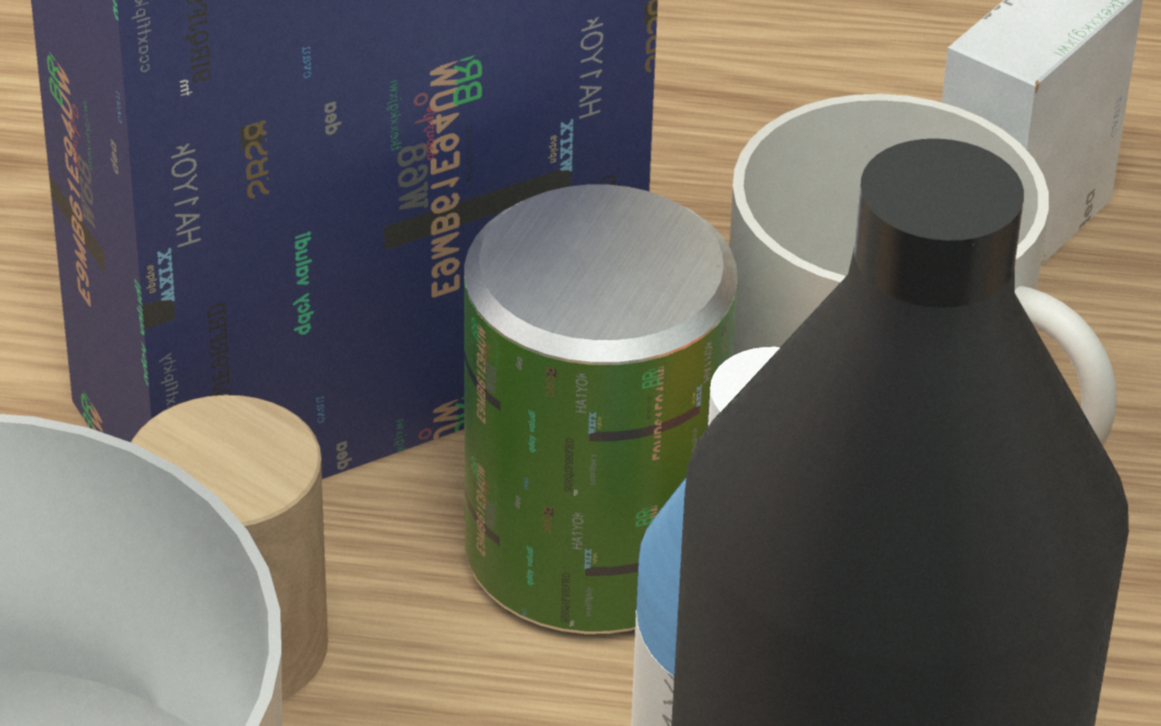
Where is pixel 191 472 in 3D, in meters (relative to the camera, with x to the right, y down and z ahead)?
(-0.104, 0.029, 0.915)

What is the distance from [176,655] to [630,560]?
0.419ft

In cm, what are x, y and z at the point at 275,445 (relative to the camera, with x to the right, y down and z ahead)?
(-8.2, 2.2, 92.4)

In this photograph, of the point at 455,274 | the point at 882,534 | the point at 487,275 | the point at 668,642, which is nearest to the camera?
the point at 882,534

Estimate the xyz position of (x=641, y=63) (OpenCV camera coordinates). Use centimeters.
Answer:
(1.7, -8.5, 98.0)

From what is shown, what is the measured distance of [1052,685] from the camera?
0.67 metres

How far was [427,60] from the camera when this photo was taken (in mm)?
938

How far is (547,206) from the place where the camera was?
94.3cm

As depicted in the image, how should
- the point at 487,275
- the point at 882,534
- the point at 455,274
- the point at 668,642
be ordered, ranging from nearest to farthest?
the point at 882,534 < the point at 668,642 < the point at 487,275 < the point at 455,274

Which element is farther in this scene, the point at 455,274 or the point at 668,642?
the point at 455,274

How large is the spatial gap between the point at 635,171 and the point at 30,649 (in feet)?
0.73

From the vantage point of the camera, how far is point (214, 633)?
0.90 metres

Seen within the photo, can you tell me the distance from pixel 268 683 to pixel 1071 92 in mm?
362

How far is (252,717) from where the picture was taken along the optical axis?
818 mm

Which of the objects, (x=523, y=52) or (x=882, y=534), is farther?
(x=523, y=52)

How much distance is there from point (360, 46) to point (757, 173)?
0.14 metres

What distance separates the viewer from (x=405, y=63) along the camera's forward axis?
935mm

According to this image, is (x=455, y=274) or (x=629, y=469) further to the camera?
(x=455, y=274)

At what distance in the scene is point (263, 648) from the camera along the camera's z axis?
2.832 feet

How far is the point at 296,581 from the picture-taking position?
926 mm

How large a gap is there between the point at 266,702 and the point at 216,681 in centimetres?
9.6

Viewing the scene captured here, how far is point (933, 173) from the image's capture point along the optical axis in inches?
24.84

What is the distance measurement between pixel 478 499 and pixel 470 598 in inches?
1.46
